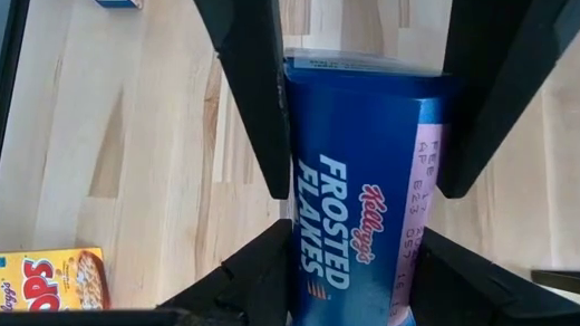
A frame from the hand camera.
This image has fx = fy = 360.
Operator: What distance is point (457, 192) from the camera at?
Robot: 82 mm
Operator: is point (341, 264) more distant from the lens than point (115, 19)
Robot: no
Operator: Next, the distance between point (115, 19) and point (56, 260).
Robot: 256 mm
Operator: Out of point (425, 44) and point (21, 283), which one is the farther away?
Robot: point (425, 44)
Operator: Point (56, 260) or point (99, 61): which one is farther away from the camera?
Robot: point (99, 61)
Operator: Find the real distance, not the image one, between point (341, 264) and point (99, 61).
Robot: 404 mm
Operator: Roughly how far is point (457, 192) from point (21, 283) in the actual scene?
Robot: 303 mm
